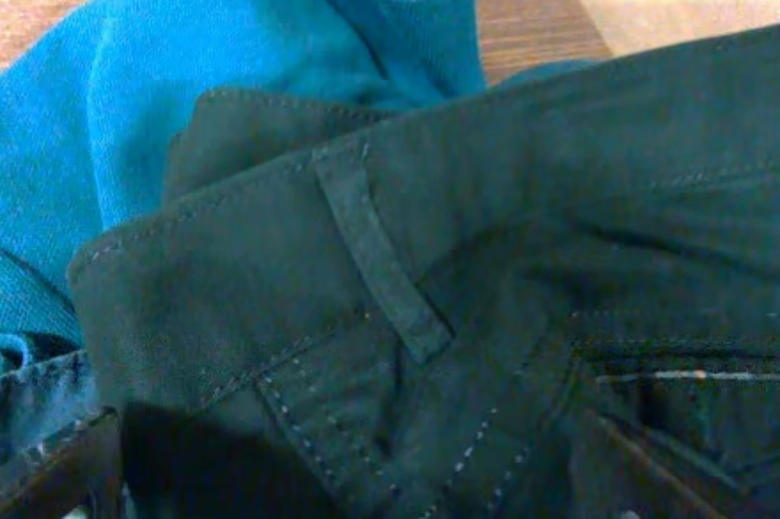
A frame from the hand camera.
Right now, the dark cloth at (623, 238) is 98 millimetres from the gripper tips.
